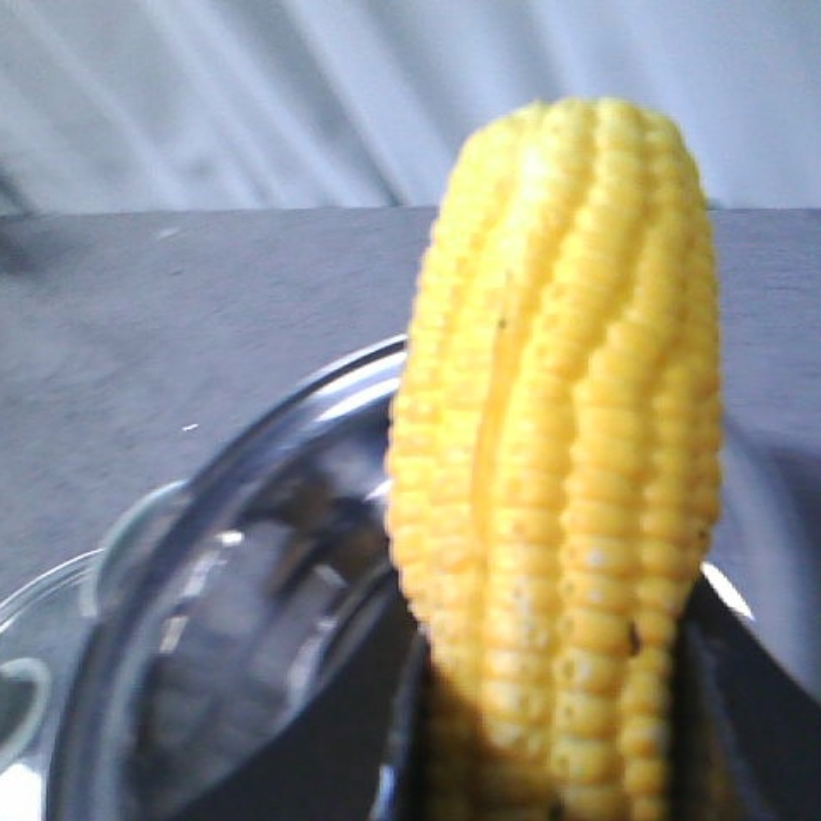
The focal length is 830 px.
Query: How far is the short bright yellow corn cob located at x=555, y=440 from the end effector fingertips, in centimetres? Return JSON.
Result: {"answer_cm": 4.2}
